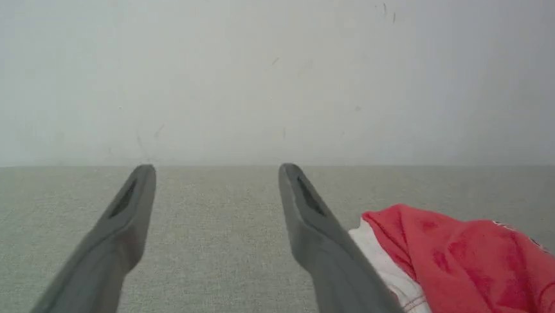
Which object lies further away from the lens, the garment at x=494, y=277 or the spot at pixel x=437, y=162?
The spot at pixel x=437, y=162 lies farther out.
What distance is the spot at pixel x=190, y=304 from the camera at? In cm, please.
Approximately 23.4 cm.
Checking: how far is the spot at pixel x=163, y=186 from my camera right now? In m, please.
It's roughly 0.375 m from the lens.
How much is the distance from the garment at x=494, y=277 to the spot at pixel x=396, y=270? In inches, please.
Straight line: 2.5 in.
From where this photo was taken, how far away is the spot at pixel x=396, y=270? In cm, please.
Somewhere near 25.5 cm.
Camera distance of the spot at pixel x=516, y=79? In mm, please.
Roughly 596 mm from the viewpoint.
